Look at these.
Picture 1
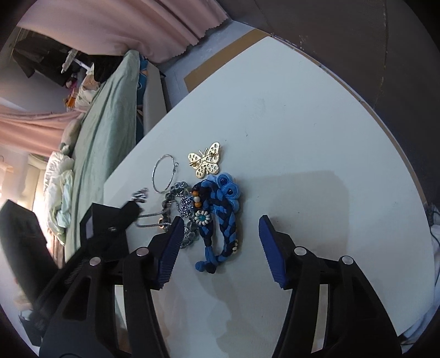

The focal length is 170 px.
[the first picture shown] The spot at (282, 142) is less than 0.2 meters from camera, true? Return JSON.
{"value": true}
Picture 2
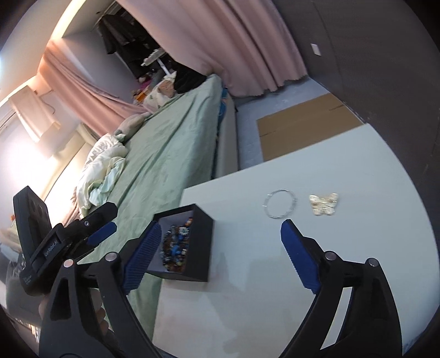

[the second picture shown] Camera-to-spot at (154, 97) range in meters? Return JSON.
{"value_m": 1.601}
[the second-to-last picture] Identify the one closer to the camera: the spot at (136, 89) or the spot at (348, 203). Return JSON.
{"value": "spot at (348, 203)"}
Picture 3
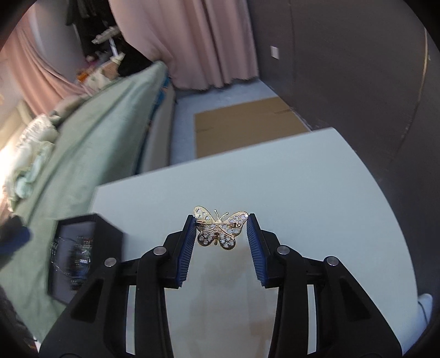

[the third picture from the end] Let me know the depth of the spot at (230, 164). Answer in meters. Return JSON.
{"value_m": 0.157}
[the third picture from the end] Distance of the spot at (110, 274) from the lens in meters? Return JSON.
{"value_m": 0.057}
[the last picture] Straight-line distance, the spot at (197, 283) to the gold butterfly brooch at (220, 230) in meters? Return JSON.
{"value_m": 0.072}
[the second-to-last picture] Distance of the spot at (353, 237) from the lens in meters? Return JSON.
{"value_m": 0.150}
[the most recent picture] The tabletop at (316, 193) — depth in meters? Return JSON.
{"value_m": 0.170}
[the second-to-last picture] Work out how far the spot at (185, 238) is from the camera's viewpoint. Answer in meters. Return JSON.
{"value_m": 0.260}
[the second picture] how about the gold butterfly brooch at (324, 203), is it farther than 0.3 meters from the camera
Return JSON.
{"value": false}
